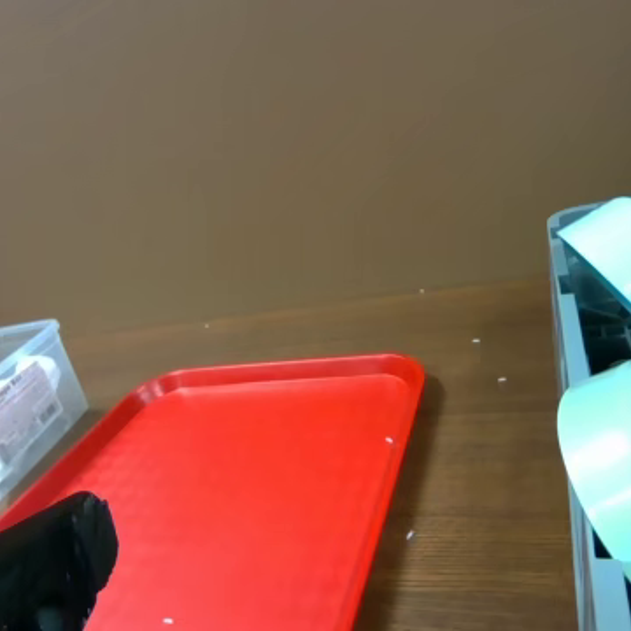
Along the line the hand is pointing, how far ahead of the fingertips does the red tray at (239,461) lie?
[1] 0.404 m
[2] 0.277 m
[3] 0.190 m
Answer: 2
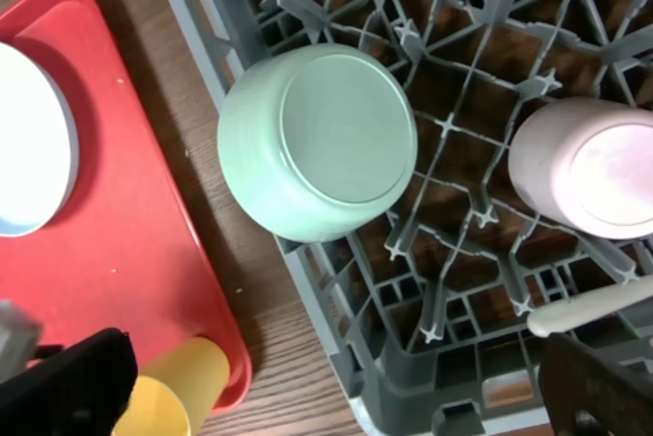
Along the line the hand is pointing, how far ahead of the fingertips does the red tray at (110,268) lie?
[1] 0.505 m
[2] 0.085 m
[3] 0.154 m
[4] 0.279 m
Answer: 4
